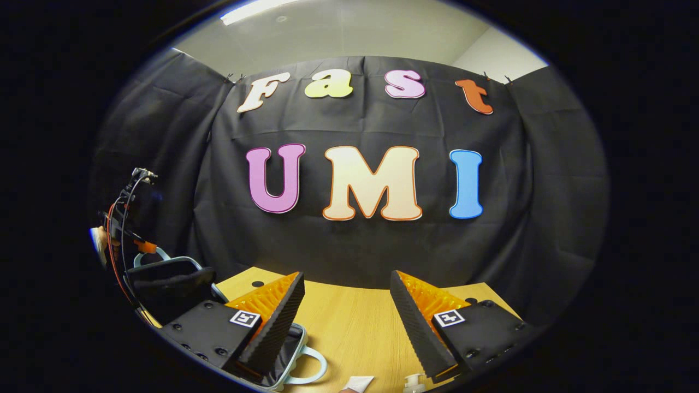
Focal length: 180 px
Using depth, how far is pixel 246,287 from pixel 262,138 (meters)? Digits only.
0.806

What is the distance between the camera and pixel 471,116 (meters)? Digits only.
0.614

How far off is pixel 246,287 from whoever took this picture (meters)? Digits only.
0.583

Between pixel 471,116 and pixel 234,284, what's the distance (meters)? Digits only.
1.457

